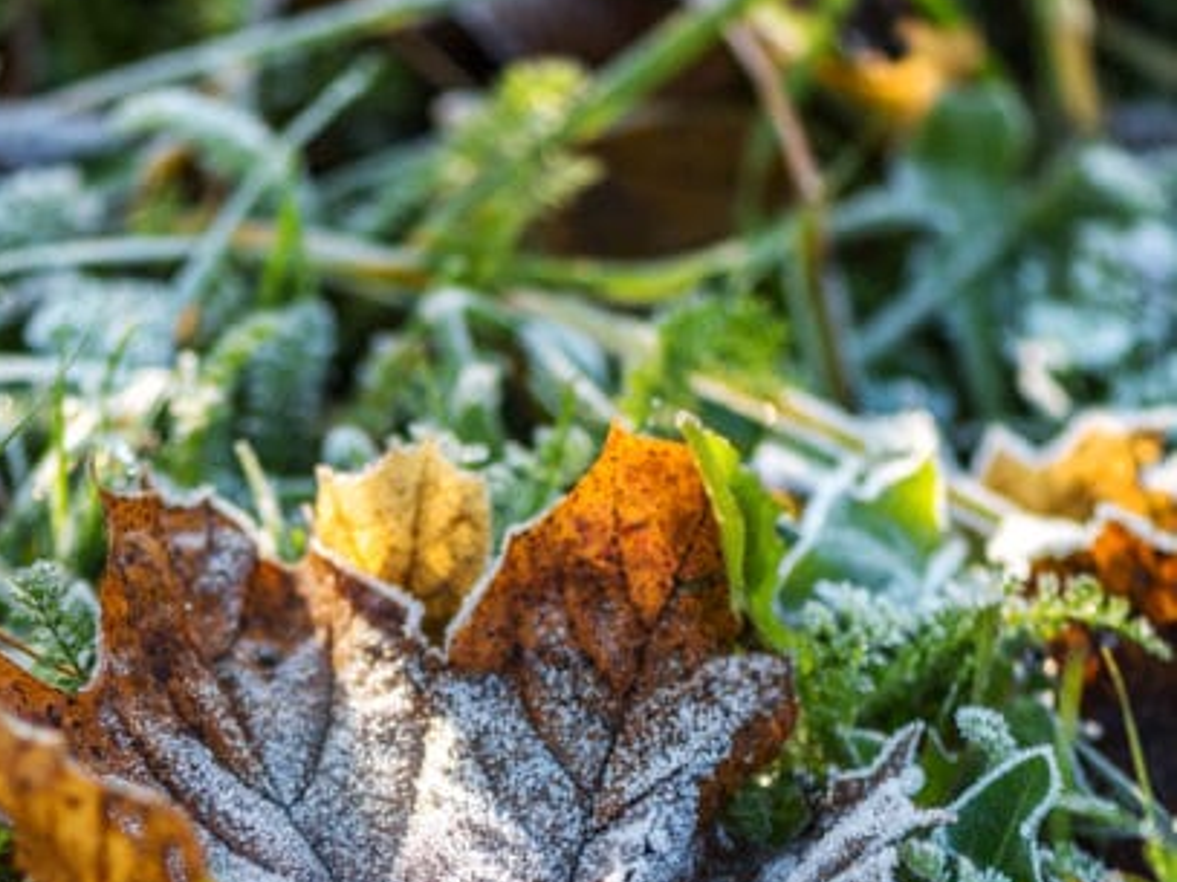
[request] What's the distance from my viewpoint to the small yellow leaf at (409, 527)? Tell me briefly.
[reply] Maybe 29.4 centimeters.
